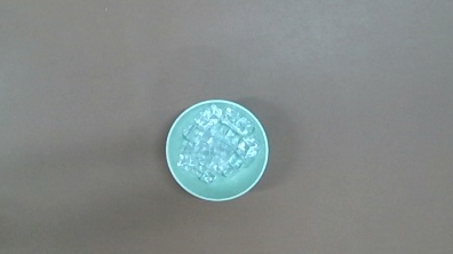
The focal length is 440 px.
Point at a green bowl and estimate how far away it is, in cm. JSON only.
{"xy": [227, 188], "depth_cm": 60.3}
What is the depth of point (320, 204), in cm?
63.9
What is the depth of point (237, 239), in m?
0.648
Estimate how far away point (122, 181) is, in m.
0.642
